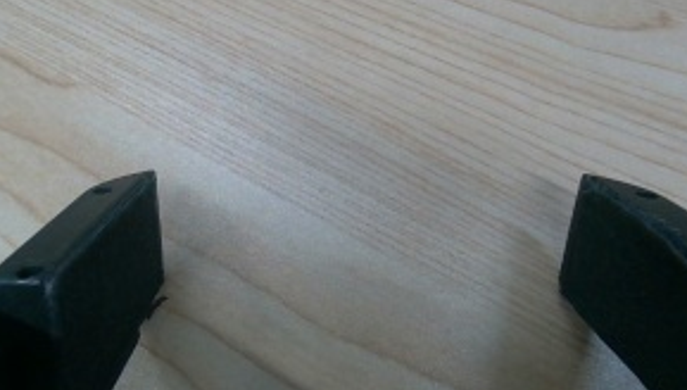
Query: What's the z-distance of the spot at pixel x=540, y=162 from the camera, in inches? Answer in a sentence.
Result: In this image, the depth of the spot at pixel x=540, y=162 is roughly 4.5 inches.
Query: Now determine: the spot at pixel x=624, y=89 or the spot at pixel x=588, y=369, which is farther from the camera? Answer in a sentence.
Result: Ranking the spot at pixel x=624, y=89 and the spot at pixel x=588, y=369 by depth, the farther comes out as the spot at pixel x=624, y=89.
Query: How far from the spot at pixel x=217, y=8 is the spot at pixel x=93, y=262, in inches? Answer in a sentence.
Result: The vector from the spot at pixel x=93, y=262 to the spot at pixel x=217, y=8 has a length of 3.4 inches.
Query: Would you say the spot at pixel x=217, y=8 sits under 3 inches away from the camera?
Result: No.
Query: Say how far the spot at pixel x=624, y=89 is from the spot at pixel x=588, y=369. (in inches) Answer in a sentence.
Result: From the spot at pixel x=624, y=89 to the spot at pixel x=588, y=369 it is 2.6 inches.
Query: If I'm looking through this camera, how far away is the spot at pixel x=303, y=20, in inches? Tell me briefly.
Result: The depth of the spot at pixel x=303, y=20 is 5.1 inches.
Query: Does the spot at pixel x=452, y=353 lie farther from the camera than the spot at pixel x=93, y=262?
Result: Yes.
